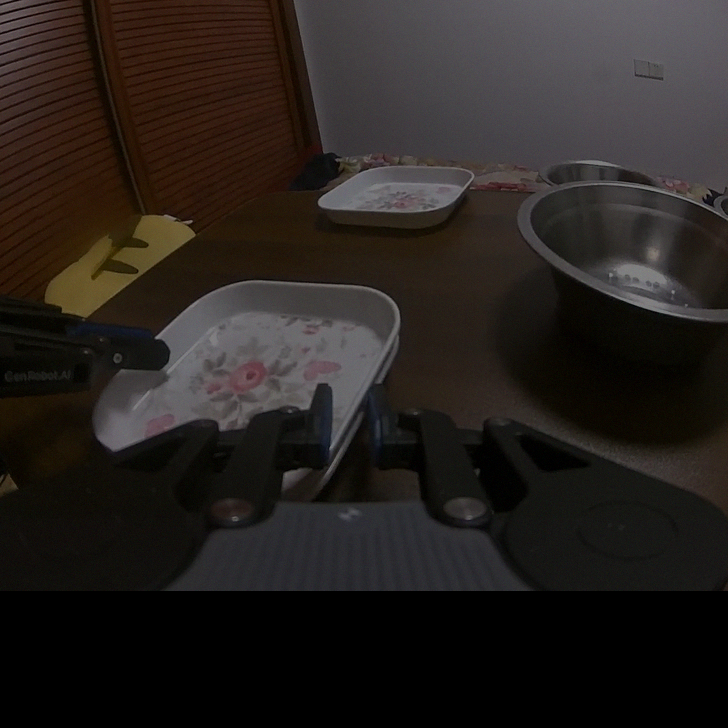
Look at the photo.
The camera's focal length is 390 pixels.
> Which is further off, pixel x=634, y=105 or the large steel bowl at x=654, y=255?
pixel x=634, y=105
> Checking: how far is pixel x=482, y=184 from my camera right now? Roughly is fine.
1217 millimetres
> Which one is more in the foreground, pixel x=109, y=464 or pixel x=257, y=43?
pixel x=109, y=464
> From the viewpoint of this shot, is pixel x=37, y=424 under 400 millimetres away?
yes
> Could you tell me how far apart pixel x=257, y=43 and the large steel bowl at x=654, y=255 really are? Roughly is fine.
1266 millimetres
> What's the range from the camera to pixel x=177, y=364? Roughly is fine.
200 millimetres
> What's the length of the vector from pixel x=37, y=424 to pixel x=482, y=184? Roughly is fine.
1276 millimetres
